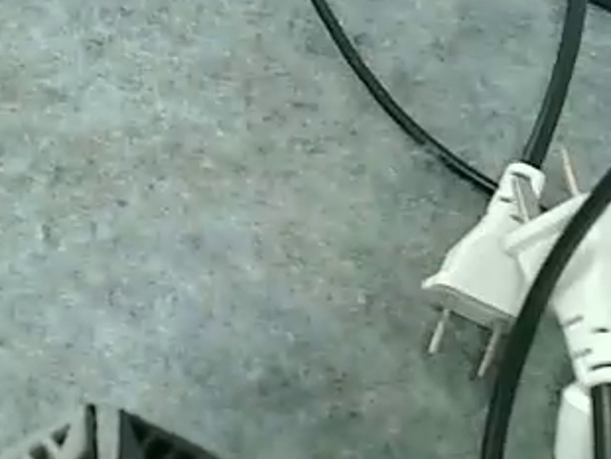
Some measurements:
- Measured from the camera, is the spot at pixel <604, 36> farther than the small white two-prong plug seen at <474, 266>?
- Yes
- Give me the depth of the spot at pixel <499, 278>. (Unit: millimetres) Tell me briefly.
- It's 171 mm away.
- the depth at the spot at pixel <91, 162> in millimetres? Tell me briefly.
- It's 172 mm away.
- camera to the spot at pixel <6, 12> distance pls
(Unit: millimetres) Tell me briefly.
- It's 178 mm away.
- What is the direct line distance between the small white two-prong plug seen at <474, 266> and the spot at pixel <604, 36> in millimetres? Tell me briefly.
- About 64 mm apart.
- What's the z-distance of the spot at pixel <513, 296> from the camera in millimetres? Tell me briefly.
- It's about 170 mm away.
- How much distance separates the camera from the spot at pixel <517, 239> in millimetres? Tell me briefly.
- The camera is 173 mm from the spot at pixel <517, 239>.
